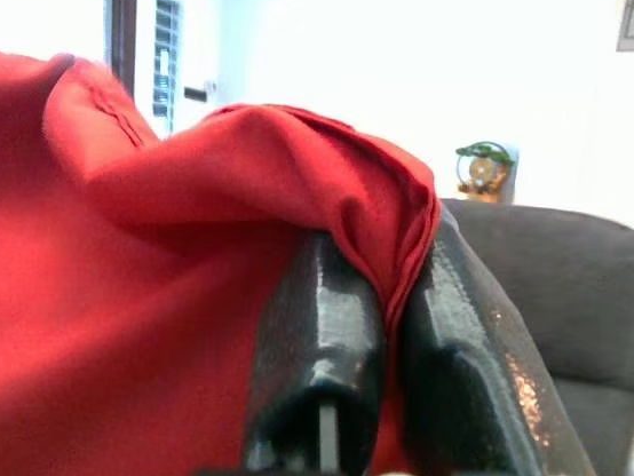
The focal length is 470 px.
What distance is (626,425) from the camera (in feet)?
1.844

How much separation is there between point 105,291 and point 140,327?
0.044 feet

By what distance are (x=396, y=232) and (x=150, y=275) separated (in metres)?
0.053

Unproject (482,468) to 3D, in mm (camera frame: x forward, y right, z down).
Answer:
(68, 24, 34)

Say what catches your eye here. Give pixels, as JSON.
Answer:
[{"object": "cloth", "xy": [111, 308]}]

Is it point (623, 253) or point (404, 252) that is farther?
point (623, 253)

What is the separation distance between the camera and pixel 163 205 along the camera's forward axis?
0.083 metres

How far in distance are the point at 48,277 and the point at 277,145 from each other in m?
0.067

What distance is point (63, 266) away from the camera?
0.331 ft

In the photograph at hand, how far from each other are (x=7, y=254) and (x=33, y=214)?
12 mm

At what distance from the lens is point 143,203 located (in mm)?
85

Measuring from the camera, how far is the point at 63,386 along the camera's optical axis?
3.28 inches

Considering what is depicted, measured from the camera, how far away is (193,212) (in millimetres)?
81

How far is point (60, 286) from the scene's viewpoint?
9.8 cm

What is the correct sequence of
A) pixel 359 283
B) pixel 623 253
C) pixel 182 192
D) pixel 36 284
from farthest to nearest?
1. pixel 623 253
2. pixel 36 284
3. pixel 182 192
4. pixel 359 283

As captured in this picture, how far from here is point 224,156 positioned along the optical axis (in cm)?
7.1

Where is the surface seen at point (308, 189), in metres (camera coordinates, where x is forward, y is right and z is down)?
(0.064, -0.001, -0.007)

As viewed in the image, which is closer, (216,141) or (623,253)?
(216,141)
